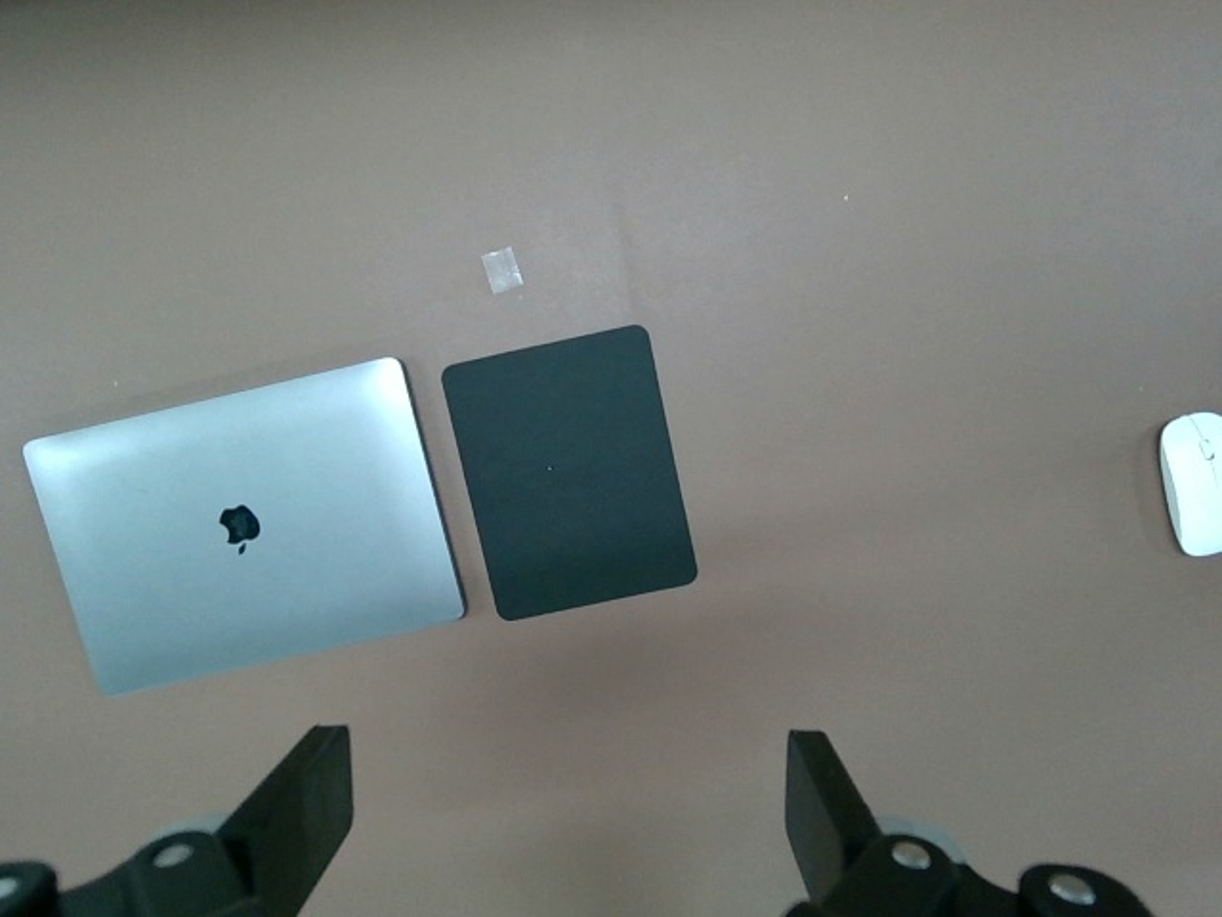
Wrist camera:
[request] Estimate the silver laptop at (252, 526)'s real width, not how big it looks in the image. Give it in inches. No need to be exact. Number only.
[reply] 8
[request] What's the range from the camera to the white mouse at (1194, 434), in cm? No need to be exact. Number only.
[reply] 56
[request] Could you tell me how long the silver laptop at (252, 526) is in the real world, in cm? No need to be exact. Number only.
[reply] 31
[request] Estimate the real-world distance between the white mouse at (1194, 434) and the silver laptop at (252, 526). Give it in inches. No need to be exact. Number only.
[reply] 29
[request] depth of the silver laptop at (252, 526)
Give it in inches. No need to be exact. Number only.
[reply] 23
